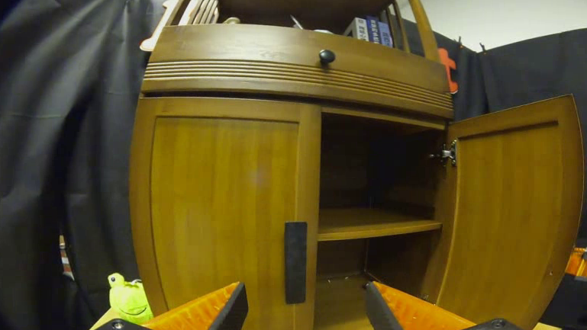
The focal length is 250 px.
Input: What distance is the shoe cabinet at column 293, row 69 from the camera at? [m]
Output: 0.333 meters or so.
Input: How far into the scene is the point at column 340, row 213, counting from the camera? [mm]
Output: Approximately 546 millimeters.
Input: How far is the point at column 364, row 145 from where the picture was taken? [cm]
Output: Estimated at 68.8 centimeters.
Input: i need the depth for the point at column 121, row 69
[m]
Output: Roughly 0.602 meters.
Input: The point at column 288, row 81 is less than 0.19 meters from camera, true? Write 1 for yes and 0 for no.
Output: 0
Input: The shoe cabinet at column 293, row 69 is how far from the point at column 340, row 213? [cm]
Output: It's about 37.2 centimeters.
